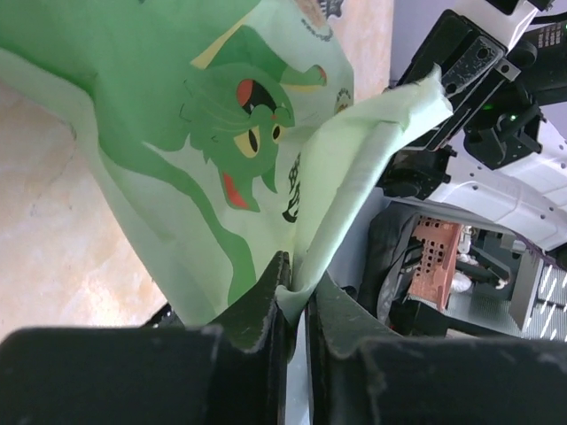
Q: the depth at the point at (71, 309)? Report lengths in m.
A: About 0.246 m.
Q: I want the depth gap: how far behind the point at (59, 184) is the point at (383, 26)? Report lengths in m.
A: About 0.425 m.
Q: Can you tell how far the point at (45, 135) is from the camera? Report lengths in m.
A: About 0.209 m.
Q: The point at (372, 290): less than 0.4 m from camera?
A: No.
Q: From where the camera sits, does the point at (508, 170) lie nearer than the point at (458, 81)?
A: No.
